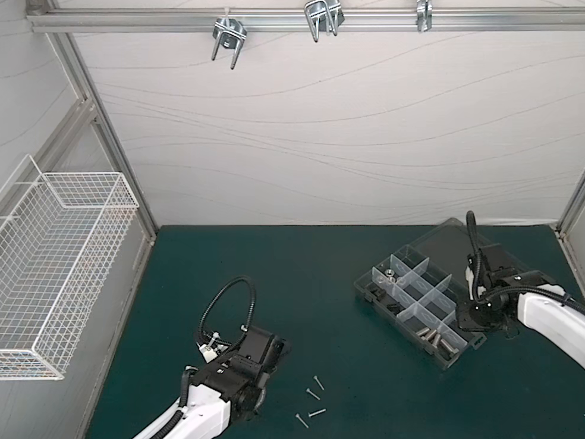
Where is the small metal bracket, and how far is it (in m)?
(425, 21), 0.803 m
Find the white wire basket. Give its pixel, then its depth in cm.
(19, 299), 69.7 cm
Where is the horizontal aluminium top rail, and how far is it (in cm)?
(304, 18), 69.1 cm
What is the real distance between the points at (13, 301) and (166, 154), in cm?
52.6
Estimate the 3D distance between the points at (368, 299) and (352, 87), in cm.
48.2
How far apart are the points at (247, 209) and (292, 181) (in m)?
0.172
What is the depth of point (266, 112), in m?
1.005
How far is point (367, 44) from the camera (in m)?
0.887
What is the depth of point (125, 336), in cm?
102.4
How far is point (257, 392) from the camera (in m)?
0.639
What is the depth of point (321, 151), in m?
1.091
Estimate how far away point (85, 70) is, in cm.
92.0
